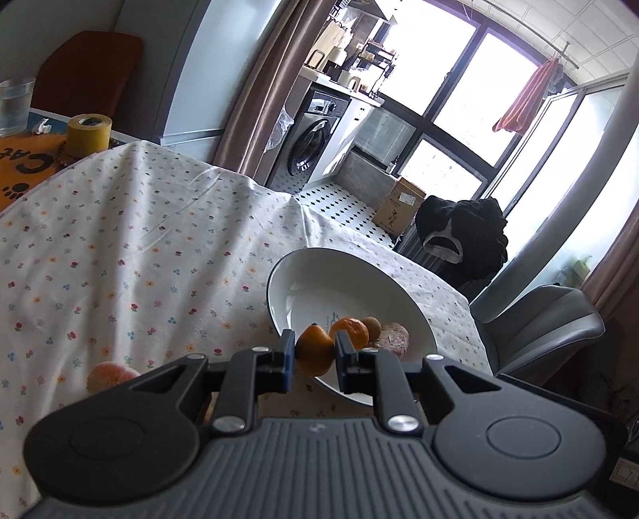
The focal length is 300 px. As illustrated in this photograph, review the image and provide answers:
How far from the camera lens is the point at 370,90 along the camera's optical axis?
224.1cm

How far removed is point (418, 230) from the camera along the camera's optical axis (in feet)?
3.930

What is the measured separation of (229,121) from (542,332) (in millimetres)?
1473

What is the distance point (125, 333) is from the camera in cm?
20.1

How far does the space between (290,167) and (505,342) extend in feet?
5.063

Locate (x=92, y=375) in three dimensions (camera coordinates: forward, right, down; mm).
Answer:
(152, -154, 75)

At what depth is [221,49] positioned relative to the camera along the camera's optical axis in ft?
2.429

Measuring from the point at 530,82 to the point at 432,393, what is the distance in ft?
7.852

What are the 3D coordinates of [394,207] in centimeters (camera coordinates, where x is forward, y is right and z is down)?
(238.9, 65.4, -48.9)

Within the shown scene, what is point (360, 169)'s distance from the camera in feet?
8.806

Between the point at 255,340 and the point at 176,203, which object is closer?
the point at 255,340

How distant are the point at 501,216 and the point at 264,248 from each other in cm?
113.3

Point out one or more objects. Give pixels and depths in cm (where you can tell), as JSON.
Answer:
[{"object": "orange cat mat", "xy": [28, 164]}, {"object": "grey chair", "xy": [547, 323], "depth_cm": 87.4}, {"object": "white bowl", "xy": [304, 272], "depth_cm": 33.2}, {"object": "yellow tape roll", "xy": [88, 135], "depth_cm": 31.2}, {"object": "pink peeled fruit", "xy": [112, 375], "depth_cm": 15.7}]

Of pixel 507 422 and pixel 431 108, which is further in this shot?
pixel 431 108

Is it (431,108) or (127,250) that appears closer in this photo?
(127,250)

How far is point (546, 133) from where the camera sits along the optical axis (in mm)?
1472

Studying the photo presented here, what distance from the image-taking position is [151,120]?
30.39 inches

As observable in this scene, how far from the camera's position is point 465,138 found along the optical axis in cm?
225.7
